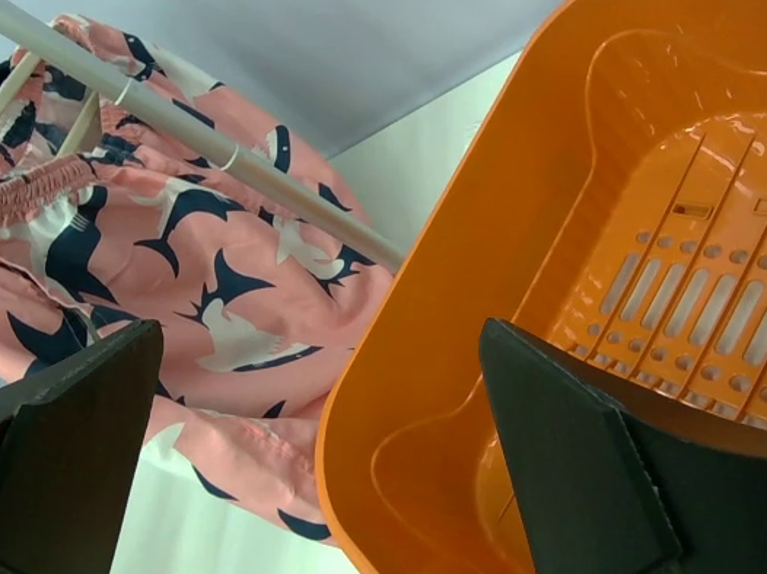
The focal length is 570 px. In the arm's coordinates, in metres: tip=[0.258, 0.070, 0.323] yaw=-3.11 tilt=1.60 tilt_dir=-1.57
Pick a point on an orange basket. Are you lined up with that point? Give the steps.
Orange basket: at (608, 217)
Spot straight below the gripper: (718, 551)
Offset right in the picture ≈ 0.025 m, ignoring height (the point only appears left of the landing spot because of the viewpoint)
Offset up in the picture ≈ 0.226 m
Picture right, in the arm's axes = (cos(yaw), sin(yaw)) = (cos(-3.11), sin(-3.11)) = (-1.000, -0.032)
Picture up, in the arm's axes = (-sin(yaw), cos(yaw)) = (0.032, -1.000)
Move = offset right · picture right + offset up · picture up = 0.025 · (-1.000, -0.032) + 0.226 · (0.032, -1.000) = (-0.018, -0.227) m
Target = tip + move = (0.258, 0.070) + (-0.018, -0.227) = (0.240, -0.157) m
Length of the move = √((-0.018)² + (-0.227)²) = 0.228 m
Lined up (within 0.02 m)? 0.228 ≥ 0.02, so no
